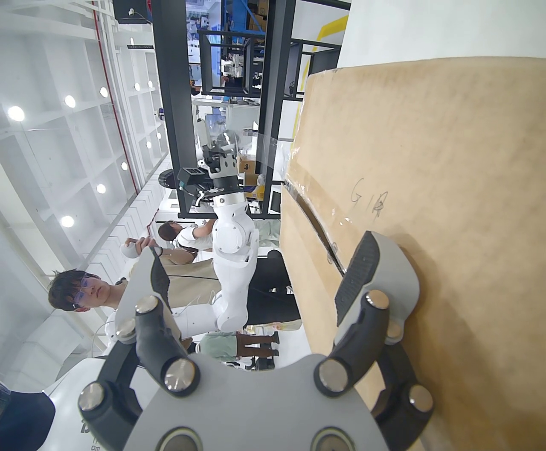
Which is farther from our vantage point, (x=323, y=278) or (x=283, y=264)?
(x=283, y=264)

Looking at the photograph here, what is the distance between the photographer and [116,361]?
72mm

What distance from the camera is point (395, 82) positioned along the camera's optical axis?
0.310 ft

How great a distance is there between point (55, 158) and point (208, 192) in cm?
527.3

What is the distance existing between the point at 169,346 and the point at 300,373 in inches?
1.65

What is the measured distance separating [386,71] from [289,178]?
0.164 metres

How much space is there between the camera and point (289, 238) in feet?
0.854

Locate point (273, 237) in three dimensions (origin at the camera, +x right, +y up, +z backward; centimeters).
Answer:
(5.2, -8.4, -170.9)

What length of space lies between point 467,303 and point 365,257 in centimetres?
3.6

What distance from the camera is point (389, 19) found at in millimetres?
293

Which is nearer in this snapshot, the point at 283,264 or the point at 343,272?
the point at 343,272

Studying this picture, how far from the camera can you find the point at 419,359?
0.081 meters

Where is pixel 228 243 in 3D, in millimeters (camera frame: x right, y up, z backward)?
(-85, -37, -467)

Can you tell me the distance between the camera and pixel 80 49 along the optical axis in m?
3.997

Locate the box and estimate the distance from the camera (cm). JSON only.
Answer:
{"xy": [425, 171], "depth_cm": 8.2}

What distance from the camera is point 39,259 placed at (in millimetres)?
3298

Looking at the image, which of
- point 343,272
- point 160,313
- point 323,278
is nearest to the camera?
point 160,313

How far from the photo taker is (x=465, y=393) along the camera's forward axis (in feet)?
0.214
